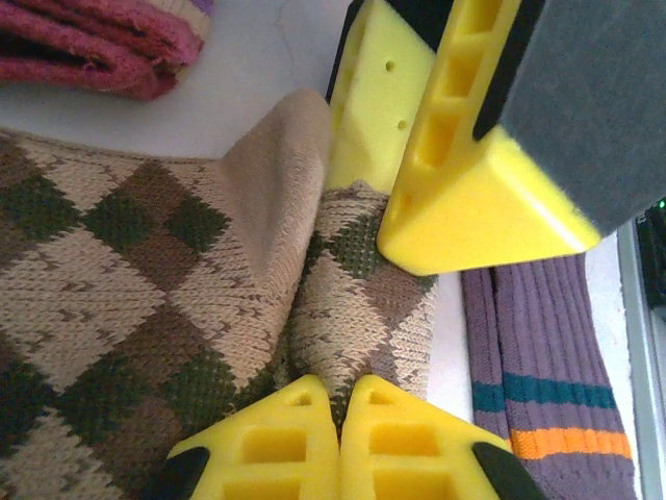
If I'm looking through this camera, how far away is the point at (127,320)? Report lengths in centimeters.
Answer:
7.7 cm.
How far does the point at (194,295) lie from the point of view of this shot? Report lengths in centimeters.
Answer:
8.3 cm.
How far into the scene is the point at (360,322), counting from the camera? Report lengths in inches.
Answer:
3.5 in.
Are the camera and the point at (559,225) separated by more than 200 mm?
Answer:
No.
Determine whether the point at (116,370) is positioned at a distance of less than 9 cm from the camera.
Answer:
Yes.
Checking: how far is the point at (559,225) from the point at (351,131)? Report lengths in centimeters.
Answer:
6.3 cm.
